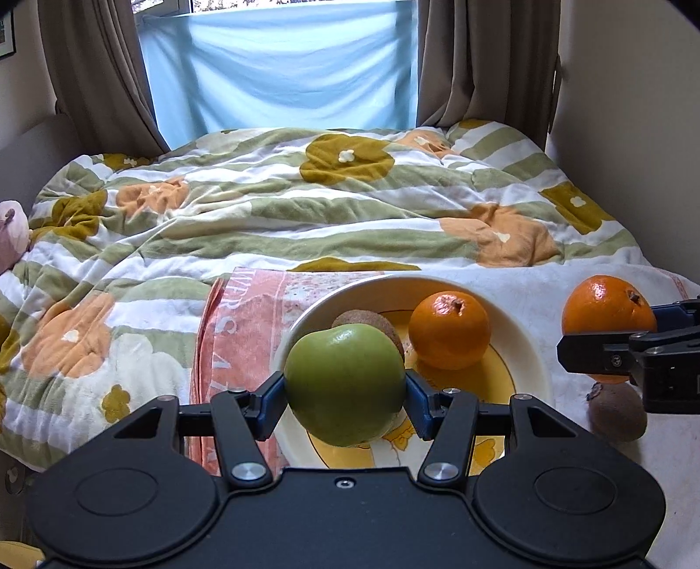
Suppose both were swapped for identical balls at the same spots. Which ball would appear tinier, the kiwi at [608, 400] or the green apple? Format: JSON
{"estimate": "the kiwi"}
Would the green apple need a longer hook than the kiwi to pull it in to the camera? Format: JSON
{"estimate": "no"}
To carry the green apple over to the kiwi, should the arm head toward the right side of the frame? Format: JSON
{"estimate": "yes"}
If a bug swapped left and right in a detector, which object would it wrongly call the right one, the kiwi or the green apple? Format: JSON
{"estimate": "the green apple"}
